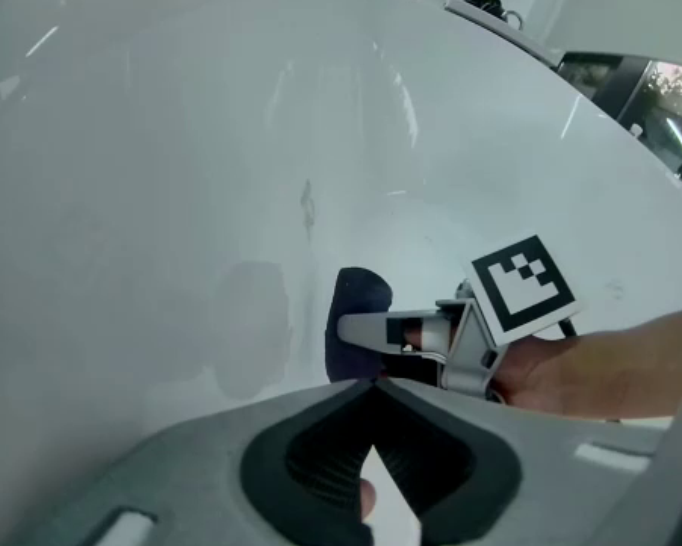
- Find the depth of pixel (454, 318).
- 5.8 inches
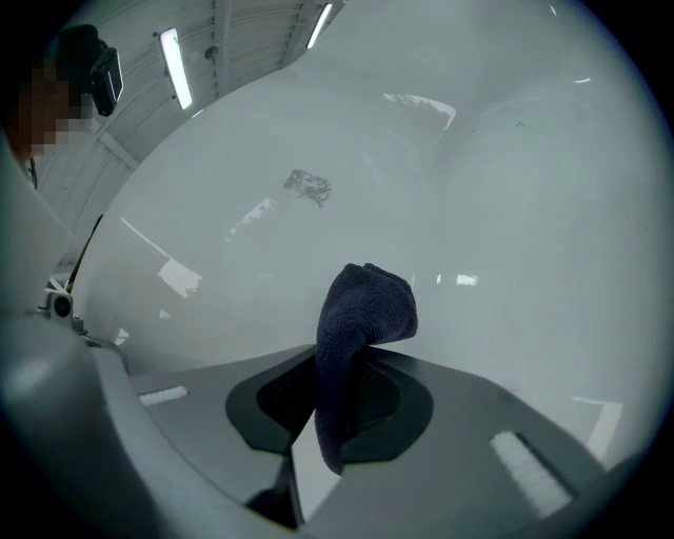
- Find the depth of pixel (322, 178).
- 8.2 inches
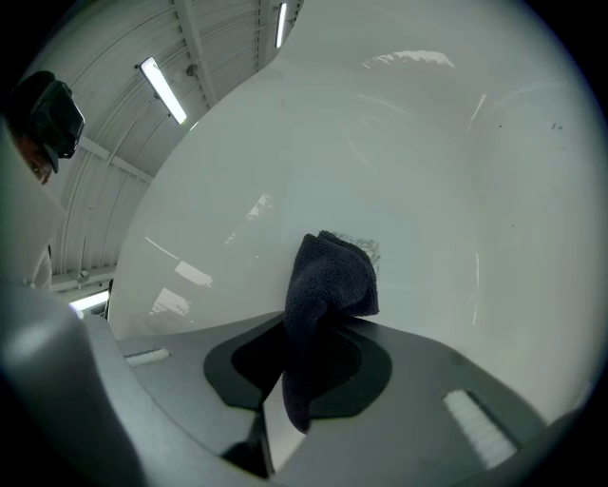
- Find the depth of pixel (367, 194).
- 5.6 inches
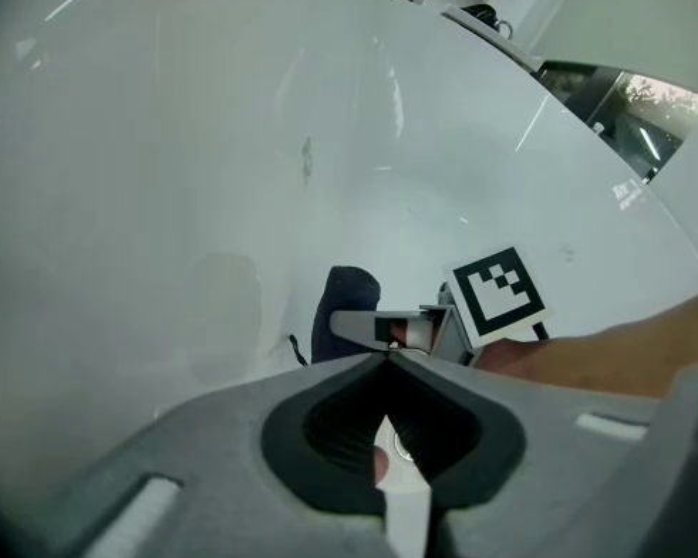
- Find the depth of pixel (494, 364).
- 5.2 inches
